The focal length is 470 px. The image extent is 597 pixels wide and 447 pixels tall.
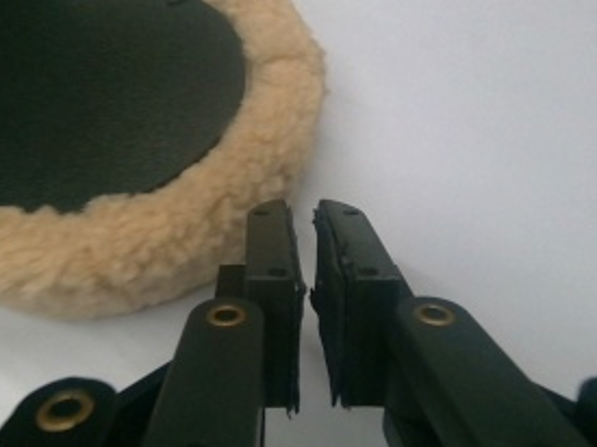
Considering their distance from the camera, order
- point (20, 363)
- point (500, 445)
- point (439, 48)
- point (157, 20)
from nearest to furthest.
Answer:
point (500, 445) < point (20, 363) < point (157, 20) < point (439, 48)

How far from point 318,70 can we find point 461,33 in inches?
3.21

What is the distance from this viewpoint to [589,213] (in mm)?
145

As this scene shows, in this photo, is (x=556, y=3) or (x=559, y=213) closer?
(x=559, y=213)

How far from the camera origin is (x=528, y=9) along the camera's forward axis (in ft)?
0.63

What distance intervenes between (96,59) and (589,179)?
0.15 m

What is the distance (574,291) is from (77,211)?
0.426 ft

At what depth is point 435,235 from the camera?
139mm

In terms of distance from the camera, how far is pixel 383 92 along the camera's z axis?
166mm

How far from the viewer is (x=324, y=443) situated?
11.0cm

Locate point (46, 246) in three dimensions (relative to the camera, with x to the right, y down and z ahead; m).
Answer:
(-0.056, 0.005, 0.101)

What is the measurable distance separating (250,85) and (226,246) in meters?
0.05

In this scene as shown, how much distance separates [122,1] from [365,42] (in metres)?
0.09

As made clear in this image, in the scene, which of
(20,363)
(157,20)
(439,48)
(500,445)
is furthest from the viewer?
(439,48)

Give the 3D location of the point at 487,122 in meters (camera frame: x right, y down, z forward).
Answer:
(0.062, -0.034, 0.161)

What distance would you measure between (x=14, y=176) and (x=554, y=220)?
0.15 meters

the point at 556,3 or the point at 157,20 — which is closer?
the point at 157,20

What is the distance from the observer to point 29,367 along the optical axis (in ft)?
0.37

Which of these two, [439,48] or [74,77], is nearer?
[74,77]

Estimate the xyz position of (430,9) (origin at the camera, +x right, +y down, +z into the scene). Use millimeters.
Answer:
(52, -85, 188)

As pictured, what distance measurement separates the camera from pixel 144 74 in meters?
0.13

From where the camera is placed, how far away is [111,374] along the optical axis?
11.5cm

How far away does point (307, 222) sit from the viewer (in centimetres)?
13.3
